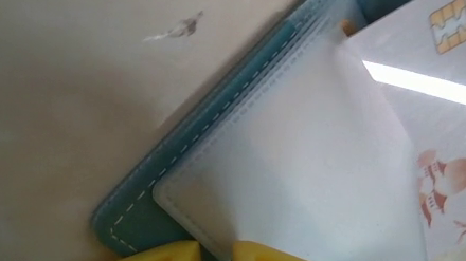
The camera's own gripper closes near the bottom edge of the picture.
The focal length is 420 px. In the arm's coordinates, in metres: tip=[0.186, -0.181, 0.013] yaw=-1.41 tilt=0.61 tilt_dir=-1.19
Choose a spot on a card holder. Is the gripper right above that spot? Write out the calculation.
Card holder: at (127, 222)
Where the gripper would land: (212, 258)
Error right in the image ≈ -0.019 m
Error up in the image ≈ 0.015 m
Image right, in the arm's axes = (cos(yaw), sin(yaw)) = (cos(-1.41), sin(-1.41)) = (0.160, -0.987)
Image up, in the arm's axes = (-sin(yaw), cos(yaw)) = (0.987, 0.160)
Move = error right * image right + error up * image up = -0.019 * (0.160, -0.987) + 0.015 * (0.987, 0.160) = (0.012, 0.021) m
Target = tip + move = (0.186, -0.181) + (0.012, 0.021) = (0.198, -0.160) m
Length of the move = sqrt(0.012^2 + 0.021^2) = 0.024 m
Lined up (within 0.02 m)? 0.024 >= 0.02, so no
